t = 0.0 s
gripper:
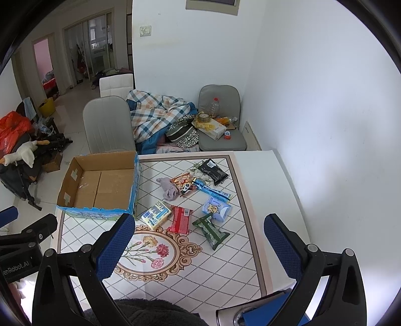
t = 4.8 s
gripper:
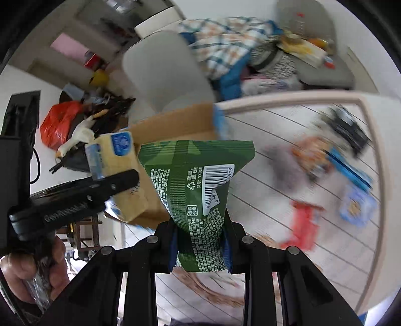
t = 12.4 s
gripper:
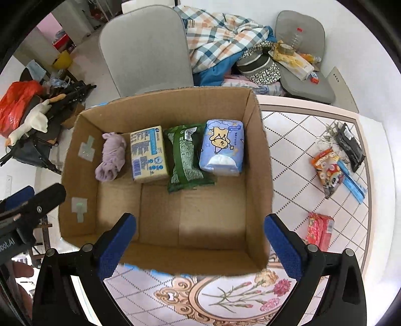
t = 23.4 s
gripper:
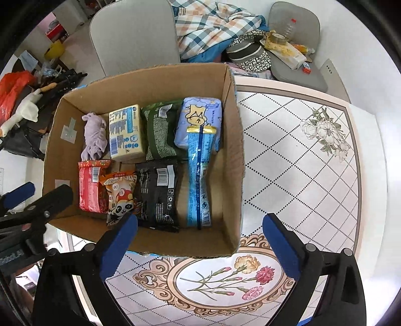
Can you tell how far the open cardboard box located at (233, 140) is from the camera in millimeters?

Roughly 189 mm from the viewpoint.

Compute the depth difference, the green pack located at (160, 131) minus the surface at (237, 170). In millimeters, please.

The gap is 52 mm.

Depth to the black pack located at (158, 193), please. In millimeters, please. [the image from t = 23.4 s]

I'd estimate 235 mm.

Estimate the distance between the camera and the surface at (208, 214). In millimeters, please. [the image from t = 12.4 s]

About 254 mm from the camera.

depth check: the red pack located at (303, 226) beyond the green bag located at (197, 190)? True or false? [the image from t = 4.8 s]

true

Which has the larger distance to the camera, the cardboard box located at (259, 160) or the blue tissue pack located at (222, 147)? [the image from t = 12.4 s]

the blue tissue pack

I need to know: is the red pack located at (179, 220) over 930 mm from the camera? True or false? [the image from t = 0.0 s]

false

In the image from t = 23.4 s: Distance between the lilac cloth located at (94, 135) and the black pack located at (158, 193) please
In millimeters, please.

The distance is about 167 mm.

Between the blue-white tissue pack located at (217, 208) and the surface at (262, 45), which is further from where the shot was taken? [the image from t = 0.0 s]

The surface at (262, 45) sits farther back.

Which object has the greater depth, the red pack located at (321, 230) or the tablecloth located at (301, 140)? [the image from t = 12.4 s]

The tablecloth lies farther out.

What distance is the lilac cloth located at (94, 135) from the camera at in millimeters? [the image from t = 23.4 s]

About 237 mm.

